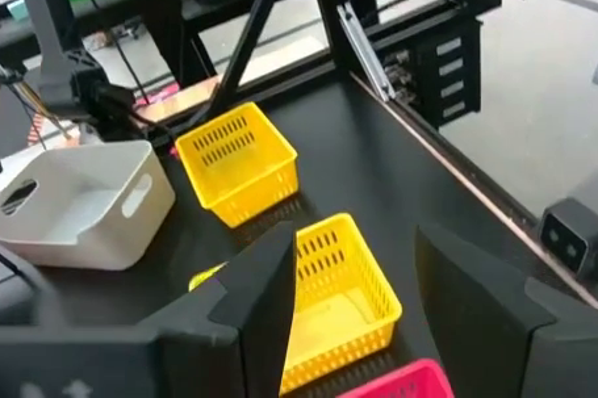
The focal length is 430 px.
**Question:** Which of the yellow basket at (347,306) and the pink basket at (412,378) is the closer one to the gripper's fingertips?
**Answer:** pink basket

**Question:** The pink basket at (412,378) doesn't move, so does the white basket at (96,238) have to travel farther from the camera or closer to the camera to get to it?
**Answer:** closer

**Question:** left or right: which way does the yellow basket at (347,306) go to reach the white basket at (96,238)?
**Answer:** left

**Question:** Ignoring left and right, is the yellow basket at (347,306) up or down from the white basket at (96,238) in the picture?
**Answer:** down

